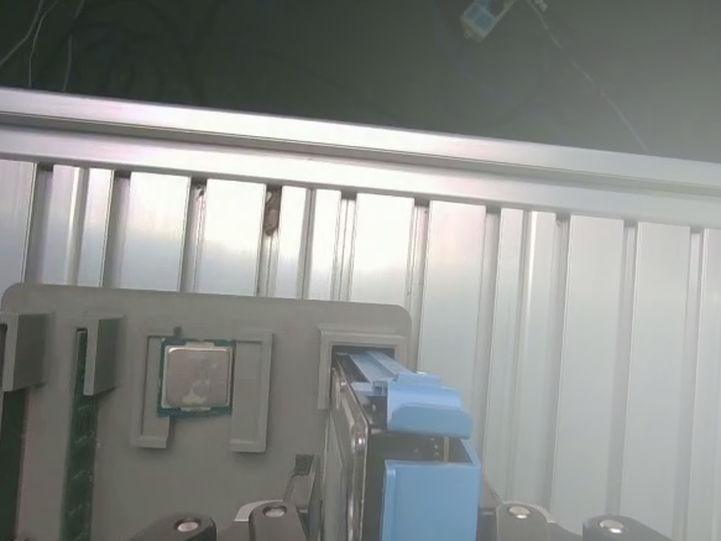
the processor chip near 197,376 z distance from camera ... 0.235 m
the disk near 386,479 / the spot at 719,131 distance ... 1.448 m
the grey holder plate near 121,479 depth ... 0.238 m
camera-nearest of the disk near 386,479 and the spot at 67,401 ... the disk near 386,479
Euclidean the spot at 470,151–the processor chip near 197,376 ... 0.186 m
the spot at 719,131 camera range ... 1.197 m
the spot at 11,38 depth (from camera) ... 1.084 m
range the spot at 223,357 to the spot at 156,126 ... 0.127 m
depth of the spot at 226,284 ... 0.258 m
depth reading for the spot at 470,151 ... 0.271 m
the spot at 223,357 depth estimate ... 0.239 m
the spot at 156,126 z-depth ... 0.259 m
